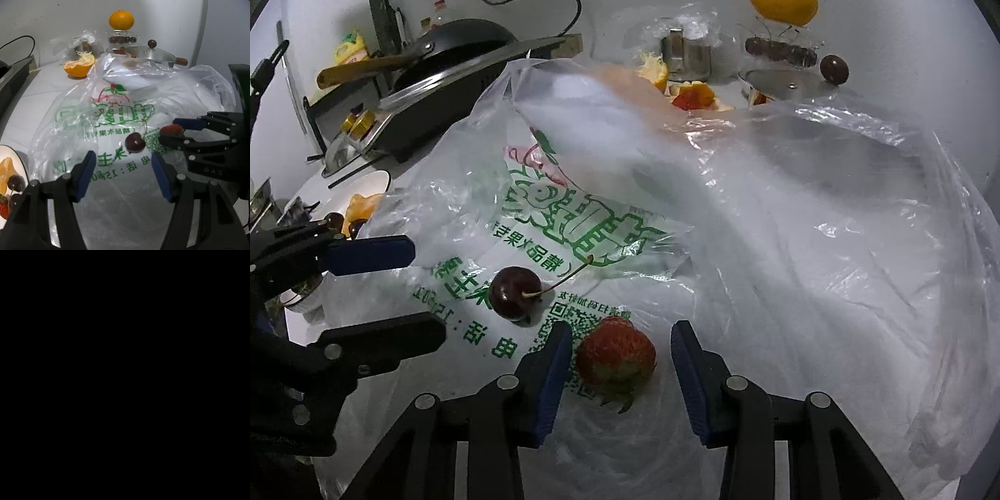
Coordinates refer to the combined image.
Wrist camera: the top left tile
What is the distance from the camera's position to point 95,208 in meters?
0.113

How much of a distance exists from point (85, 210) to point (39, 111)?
0.222 m

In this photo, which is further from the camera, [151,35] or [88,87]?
[151,35]

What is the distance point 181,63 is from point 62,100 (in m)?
0.392

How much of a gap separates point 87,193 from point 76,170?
0.065 m

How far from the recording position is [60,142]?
146mm

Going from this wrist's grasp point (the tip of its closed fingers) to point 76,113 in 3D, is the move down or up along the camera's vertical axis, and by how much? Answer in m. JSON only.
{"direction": "up", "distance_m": 0.049}

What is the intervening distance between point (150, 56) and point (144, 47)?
0.138 feet

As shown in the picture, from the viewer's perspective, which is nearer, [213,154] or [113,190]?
[213,154]

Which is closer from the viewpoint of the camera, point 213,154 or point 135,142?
point 213,154

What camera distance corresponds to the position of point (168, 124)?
207 mm

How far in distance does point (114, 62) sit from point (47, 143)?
139 millimetres

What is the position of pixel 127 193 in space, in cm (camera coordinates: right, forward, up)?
(0.3, 12.9, -8.6)

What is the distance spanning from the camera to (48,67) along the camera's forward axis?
39.1 centimetres

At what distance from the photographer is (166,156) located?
6.58 inches

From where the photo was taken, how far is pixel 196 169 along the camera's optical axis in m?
0.096

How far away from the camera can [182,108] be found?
0.196 m

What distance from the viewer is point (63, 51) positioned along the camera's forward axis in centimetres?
42.1

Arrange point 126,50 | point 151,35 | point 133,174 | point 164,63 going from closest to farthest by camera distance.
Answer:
1. point 133,174
2. point 164,63
3. point 126,50
4. point 151,35

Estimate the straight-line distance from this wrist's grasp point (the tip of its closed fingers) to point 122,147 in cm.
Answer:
4.2

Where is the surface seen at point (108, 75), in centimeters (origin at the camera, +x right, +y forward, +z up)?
(-2.1, 14.8, 6.6)

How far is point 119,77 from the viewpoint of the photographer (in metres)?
0.154

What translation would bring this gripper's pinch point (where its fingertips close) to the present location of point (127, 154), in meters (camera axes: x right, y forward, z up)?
(0.006, 0.036, -0.009)

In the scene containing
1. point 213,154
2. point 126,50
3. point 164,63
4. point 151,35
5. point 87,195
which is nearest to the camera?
point 213,154

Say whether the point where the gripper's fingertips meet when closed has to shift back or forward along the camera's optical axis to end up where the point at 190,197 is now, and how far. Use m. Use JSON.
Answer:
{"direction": "back", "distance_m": 0.077}

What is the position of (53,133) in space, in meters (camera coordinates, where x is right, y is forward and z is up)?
(-0.095, 0.136, -0.012)

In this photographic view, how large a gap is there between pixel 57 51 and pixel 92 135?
50.3 cm
